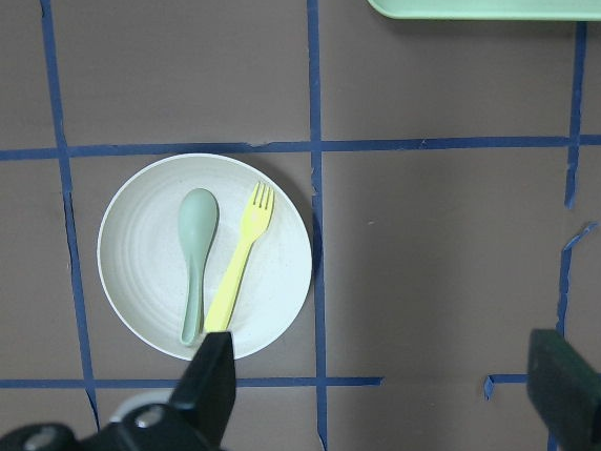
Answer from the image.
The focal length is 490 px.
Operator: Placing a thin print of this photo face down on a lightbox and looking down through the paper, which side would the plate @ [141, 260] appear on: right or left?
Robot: right
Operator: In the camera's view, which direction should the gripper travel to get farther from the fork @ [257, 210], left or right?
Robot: right
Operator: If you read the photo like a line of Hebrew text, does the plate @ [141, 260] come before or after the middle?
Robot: after
